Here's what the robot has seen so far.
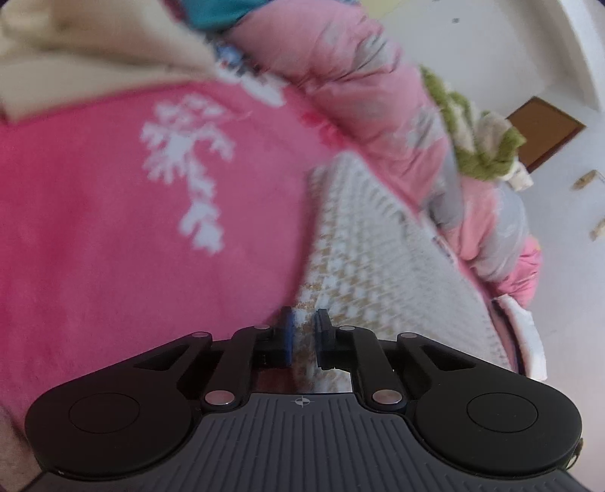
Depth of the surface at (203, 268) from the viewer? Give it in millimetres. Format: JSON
{"estimate_mm": 135}
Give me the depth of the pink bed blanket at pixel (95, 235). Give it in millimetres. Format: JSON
{"estimate_mm": 99}
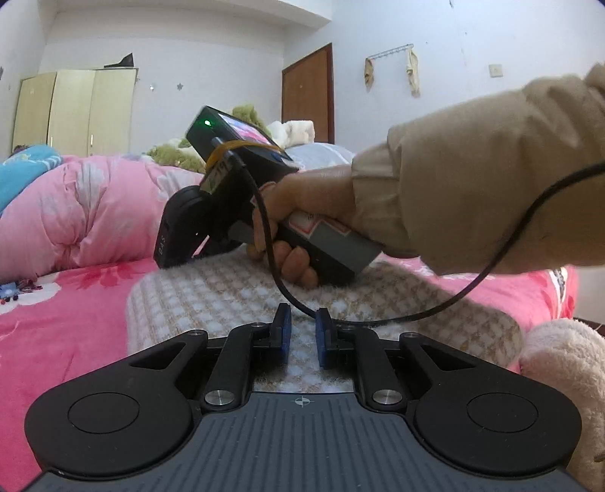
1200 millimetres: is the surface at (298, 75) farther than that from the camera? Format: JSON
{"estimate": true}
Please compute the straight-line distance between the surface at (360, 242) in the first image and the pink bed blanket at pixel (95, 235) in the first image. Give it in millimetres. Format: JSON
{"estimate_mm": 171}
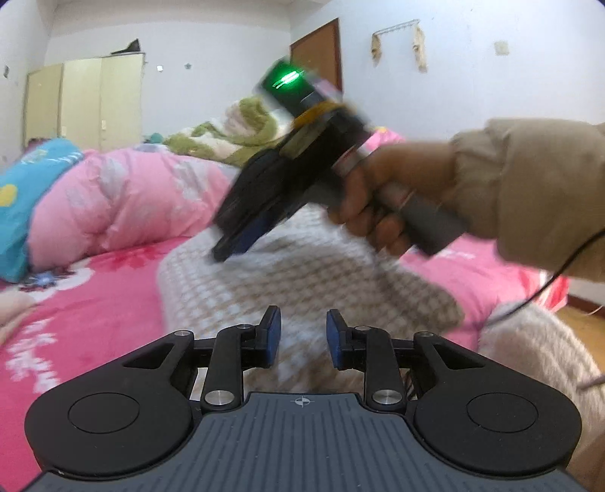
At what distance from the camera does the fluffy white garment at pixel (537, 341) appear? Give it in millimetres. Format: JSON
{"estimate_mm": 194}
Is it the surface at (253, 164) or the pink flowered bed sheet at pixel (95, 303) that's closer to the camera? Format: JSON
{"estimate": "surface at (253, 164)"}
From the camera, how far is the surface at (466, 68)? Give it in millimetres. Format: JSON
{"estimate_mm": 1242}
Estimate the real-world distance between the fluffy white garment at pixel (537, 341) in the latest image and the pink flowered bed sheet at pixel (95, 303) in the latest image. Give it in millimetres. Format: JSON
{"estimate_mm": 527}
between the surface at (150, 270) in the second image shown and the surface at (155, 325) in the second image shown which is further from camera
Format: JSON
{"estimate": "surface at (150, 270) in the second image shown"}
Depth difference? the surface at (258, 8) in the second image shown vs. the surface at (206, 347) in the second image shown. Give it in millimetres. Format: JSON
{"estimate_mm": 1757}
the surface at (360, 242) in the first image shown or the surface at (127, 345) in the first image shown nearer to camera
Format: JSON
{"estimate": "surface at (127, 345) in the first image shown"}
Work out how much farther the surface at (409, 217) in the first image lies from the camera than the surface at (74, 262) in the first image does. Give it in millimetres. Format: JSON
{"estimate_mm": 236}
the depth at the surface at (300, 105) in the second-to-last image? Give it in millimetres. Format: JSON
{"estimate_mm": 2550}
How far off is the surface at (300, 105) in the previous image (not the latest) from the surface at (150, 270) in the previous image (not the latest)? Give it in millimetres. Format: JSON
{"estimate_mm": 2567}
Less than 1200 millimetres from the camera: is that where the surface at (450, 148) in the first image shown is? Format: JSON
{"estimate": true}
